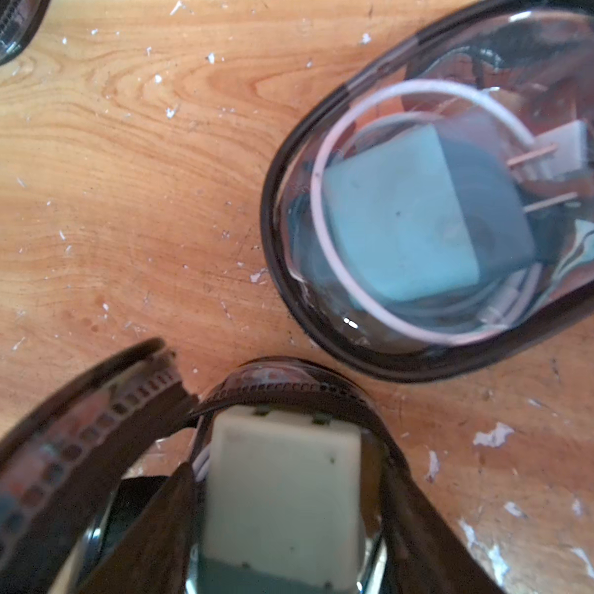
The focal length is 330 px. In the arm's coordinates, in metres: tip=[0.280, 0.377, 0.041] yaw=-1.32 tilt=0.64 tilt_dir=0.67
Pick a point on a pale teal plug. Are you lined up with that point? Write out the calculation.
Pale teal plug: at (282, 489)
Going straight down, the gripper lands at: (292, 479)
Gap right in the image ≈ 0.002 m
Gap up in the image ≈ 0.004 m
Image right, in the arm's axes = (cos(yaw), sin(yaw)) = (cos(-1.32), sin(-1.32)) = (0.248, -0.969)
Image up, in the arm's axes = (-sin(yaw), cos(yaw)) = (0.969, 0.248)
Move = gap right · image right + gap up · image up = 0.002 · (0.248, -0.969) + 0.004 · (0.969, 0.248) = (0.004, -0.001) m
Goal = tip + move = (0.280, 0.377) + (0.004, -0.001) = (0.284, 0.376) m
Distance to move = √(0.004² + (-0.001)²) = 0.004 m
Lined up (within 0.02 m)? 0.004 < 0.02, so yes
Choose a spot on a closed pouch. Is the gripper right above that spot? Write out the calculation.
Closed pouch: at (494, 180)
Going straight down, the gripper lands at: (292, 479)
Gap right in the image ≈ 0.053 m
Gap up in the image ≈ 0.073 m
Image right, in the arm's axes = (cos(yaw), sin(yaw)) = (cos(-1.32), sin(-1.32)) = (0.248, -0.969)
Image up, in the arm's axes = (-sin(yaw), cos(yaw)) = (0.969, 0.248)
Move = gap right · image right + gap up · image up = 0.053 · (0.248, -0.969) + 0.073 · (0.969, 0.248) = (0.084, -0.033) m
Goal = tip + move = (0.280, 0.377) + (0.084, -0.033) = (0.364, 0.344) m
Distance to move = √(0.084² + (-0.033)²) = 0.090 m
Lined up (within 0.02 m)? 0.090 ≥ 0.02, so no
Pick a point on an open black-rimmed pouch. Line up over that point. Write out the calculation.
Open black-rimmed pouch: at (82, 452)
Going straight down, the gripper lands at: (292, 479)
Gap right in the image ≈ -0.027 m
Gap up in the image ≈ 0.018 m
Image right, in the arm's axes = (cos(yaw), sin(yaw)) = (cos(-1.32), sin(-1.32)) = (0.248, -0.969)
Image up, in the arm's axes = (-sin(yaw), cos(yaw)) = (0.969, 0.248)
Move = gap right · image right + gap up · image up = -0.027 · (0.248, -0.969) + 0.018 · (0.969, 0.248) = (0.011, 0.031) m
Goal = tip + move = (0.280, 0.377) + (0.011, 0.031) = (0.291, 0.408) m
Distance to move = √(0.011² + 0.031²) = 0.033 m
Lined up already (within 0.02 m)? 0.033 ≥ 0.02, so no
